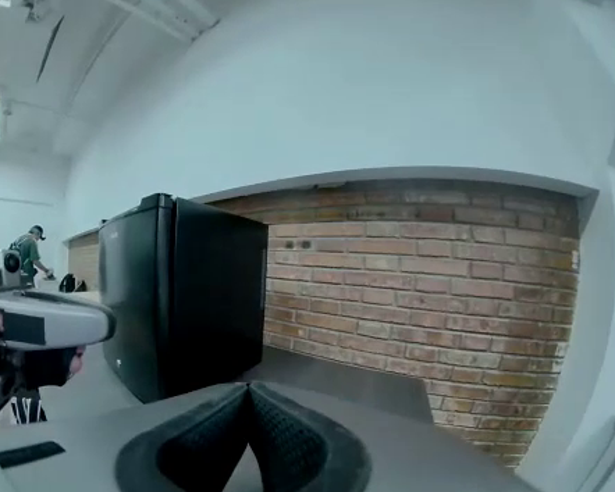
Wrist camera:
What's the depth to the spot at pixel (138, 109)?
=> Approx. 129.0cm.
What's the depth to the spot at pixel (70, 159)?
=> Approx. 221.8cm.
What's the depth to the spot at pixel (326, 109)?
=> Approx. 73.2cm.
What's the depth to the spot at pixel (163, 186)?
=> Approx. 102.7cm.
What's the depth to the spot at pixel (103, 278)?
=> Approx. 41.0cm.
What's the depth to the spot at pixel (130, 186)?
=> Approx. 119.1cm.
